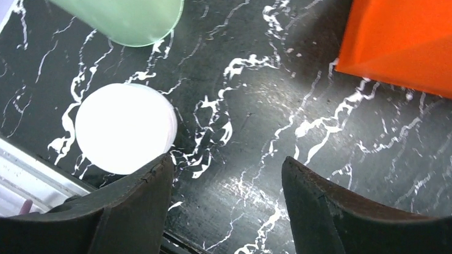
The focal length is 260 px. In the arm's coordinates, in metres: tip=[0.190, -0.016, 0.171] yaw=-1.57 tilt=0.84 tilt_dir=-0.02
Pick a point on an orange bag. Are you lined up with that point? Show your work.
Orange bag: pixel (418, 39)
Spot straight below the gripper: (224, 140)
Gap right in the picture ≈ 0.127 m
Gap up in the picture ≈ 0.078 m
Picture right, in the arm's axes = (cos(yaw), sin(yaw)) = (cos(-1.57), sin(-1.57)) = (0.001, -1.000)
Picture up, in the arm's axes = (-sin(yaw), cos(yaw)) = (1.000, 0.001)
Move = gap right · picture right + gap up · picture up = 0.127 · (0.001, -1.000) + 0.078 · (1.000, 0.001) = (0.078, -0.127) m
Target = tip + move = (0.190, -0.016) + (0.078, -0.127) = (0.268, -0.143) m
Length of the move = √(0.078² + (-0.127)²) = 0.149 m
Lined up (within 0.02 m)? 0.149 ≥ 0.02, so no
